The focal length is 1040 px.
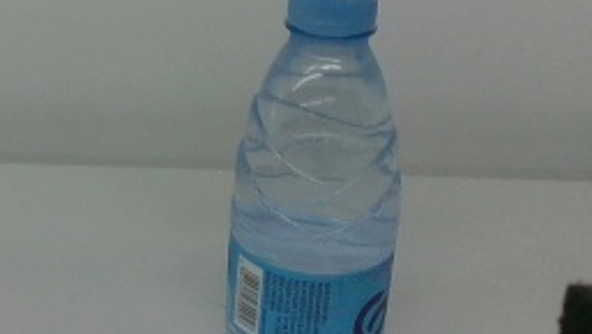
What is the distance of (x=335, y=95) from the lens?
1.210 ft

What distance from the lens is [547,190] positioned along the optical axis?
62.8 cm

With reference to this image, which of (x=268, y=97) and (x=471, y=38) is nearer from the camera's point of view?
(x=268, y=97)

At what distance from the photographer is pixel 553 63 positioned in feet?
2.187

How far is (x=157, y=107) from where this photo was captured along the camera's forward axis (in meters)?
0.651

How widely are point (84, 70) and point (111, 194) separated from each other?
93mm

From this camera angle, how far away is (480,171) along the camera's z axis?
2.284 ft

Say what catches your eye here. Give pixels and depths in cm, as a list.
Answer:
- bottle (323, 199): 37.6 cm

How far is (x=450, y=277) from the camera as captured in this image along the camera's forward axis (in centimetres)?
53.4

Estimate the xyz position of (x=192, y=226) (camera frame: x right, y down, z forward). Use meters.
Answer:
(-0.055, 0.032, 0.561)

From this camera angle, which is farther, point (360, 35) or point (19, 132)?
point (19, 132)

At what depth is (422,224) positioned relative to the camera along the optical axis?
57.8 centimetres

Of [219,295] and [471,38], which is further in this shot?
[471,38]

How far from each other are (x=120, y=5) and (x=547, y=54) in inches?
10.24

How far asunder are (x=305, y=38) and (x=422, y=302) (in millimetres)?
192

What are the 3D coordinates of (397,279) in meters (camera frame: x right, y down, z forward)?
(0.049, 0.055, 0.527)

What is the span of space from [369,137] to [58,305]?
0.624ft

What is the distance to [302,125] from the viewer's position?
370 mm
